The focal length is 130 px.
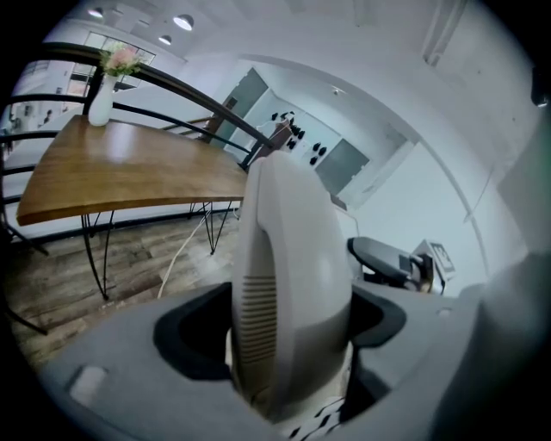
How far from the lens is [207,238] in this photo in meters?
1.397

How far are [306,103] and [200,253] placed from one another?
17.262ft

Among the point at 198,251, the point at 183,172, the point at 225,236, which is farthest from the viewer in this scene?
the point at 225,236

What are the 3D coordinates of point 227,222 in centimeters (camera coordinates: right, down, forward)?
(-80.3, 4.1, 182.8)

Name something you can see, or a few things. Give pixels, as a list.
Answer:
- table (120, 168)
- handset (288, 284)

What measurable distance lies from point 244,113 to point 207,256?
491.8 cm

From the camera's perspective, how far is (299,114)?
12.508 feet

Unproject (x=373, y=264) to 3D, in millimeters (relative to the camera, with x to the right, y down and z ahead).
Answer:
(95, 47, 115)

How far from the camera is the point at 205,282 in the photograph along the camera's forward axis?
100.1cm

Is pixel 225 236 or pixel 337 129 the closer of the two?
pixel 225 236

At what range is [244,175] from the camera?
1.035 metres

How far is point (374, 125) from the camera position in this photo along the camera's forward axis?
2987 mm

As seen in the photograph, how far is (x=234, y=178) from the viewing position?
0.851m

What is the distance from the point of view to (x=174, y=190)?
0.400 meters

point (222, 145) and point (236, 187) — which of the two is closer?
point (236, 187)

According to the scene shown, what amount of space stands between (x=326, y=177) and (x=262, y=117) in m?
3.495

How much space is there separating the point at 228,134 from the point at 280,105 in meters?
2.236

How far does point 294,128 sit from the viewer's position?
3.980 metres
